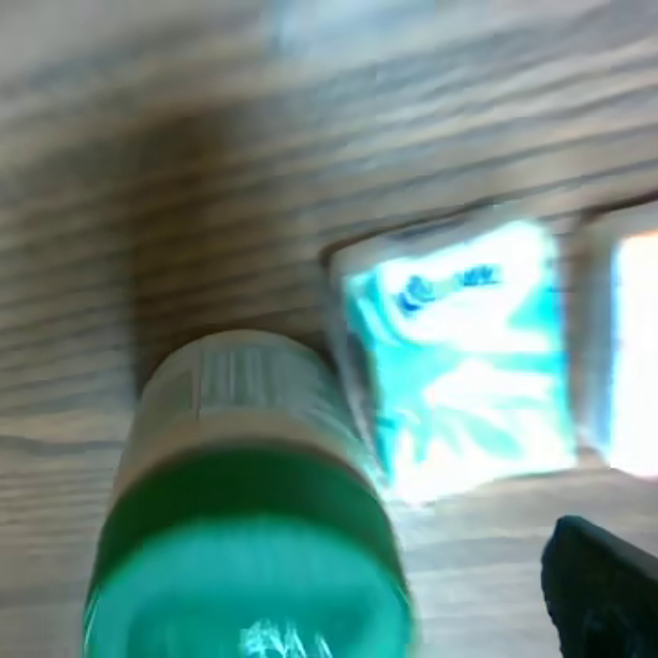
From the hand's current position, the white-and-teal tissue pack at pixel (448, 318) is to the right.
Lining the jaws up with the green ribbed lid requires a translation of 1 millimetre left and 14 millimetres down.
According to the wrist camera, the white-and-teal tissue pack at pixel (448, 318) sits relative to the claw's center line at 9 millimetres up.
